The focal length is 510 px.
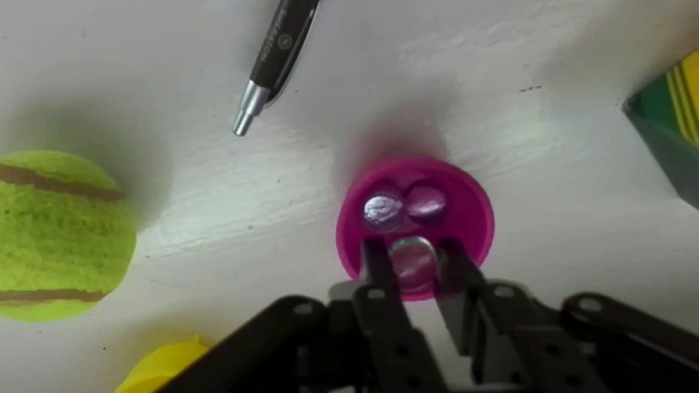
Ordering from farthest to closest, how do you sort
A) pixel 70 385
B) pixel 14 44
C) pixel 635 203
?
pixel 70 385
pixel 635 203
pixel 14 44

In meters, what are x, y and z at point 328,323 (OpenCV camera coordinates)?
(-0.005, 0.030, 0.122)

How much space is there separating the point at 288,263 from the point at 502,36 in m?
0.130

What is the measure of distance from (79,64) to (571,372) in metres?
0.192

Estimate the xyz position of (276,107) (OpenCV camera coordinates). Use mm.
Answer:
(-29, -35, 204)

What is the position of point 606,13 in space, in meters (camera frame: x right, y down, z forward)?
(0.095, -0.068, 0.198)

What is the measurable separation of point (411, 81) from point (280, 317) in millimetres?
121

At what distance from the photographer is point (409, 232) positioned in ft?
0.717

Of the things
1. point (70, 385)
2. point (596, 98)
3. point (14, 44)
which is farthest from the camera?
point (70, 385)

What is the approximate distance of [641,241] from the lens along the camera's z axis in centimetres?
24.0

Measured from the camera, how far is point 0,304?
164mm

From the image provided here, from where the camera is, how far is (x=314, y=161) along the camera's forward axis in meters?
0.215

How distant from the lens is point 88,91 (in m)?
0.197

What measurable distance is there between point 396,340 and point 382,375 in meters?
0.012

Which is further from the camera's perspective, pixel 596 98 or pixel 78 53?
pixel 596 98

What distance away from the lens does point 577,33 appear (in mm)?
200

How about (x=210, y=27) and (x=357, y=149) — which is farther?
(x=357, y=149)

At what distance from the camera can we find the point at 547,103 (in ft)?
0.692

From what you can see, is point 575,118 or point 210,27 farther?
point 575,118

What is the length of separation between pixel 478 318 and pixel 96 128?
6.44 inches

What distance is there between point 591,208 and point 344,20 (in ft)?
0.442

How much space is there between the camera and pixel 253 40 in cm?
19.3

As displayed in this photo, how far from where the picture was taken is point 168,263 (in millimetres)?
231
